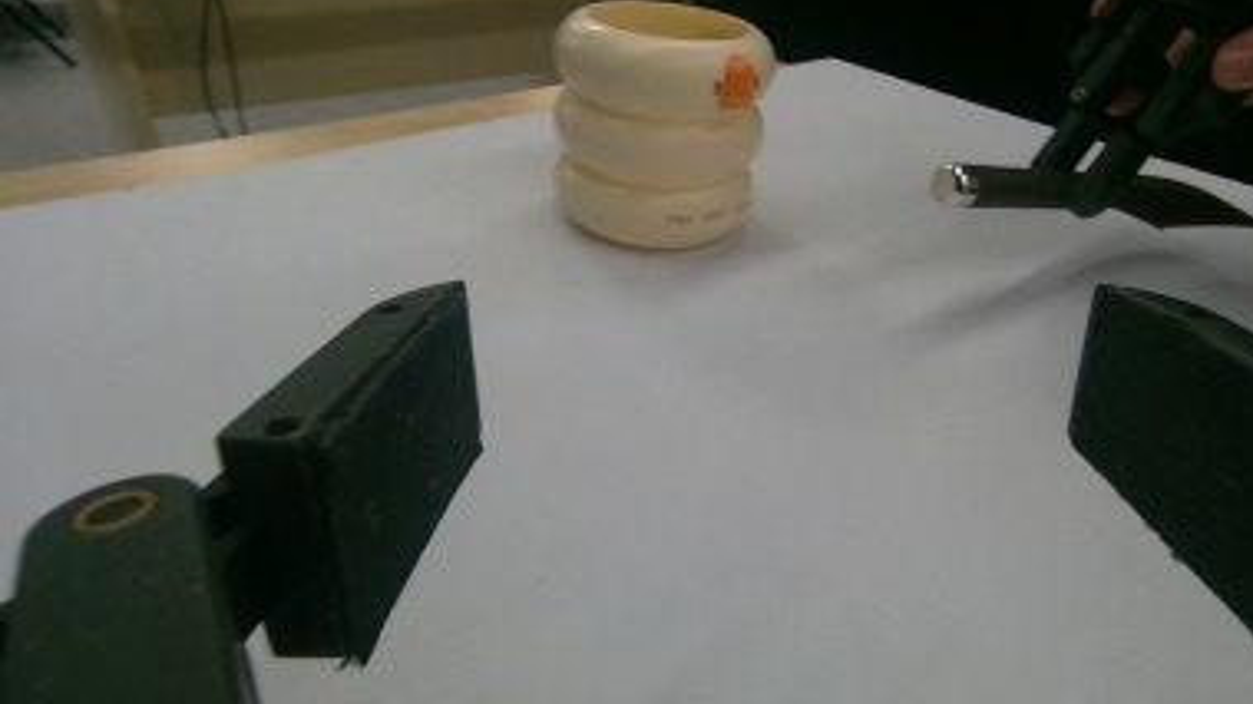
Give an estimate of the distance between the cup at pixel <662, 64> and the pen barrel at pixel <970, 183>. In cm, please. No need to be exact. Use a full sentence.

The distance separating the cup at pixel <662, 64> and the pen barrel at pixel <970, 183> is roughly 14 centimetres.

Please check if the cup at pixel <662, 64>'s width goes beyond 20 centimetres. Write 1 for yes and 0 for no.

0

In this picture, how far from the camera is the pen barrel at pixel <970, 183>? In cm, please. No need to be exact. Use a full sentence.

The z-distance from the camera to the pen barrel at pixel <970, 183> is 29 centimetres.

distance from camera to the cup at pixel <662, 64>? In cm, please. No need to be exact. Use a full sentence.

The estimated depth of the cup at pixel <662, 64> from the camera is 30 centimetres.

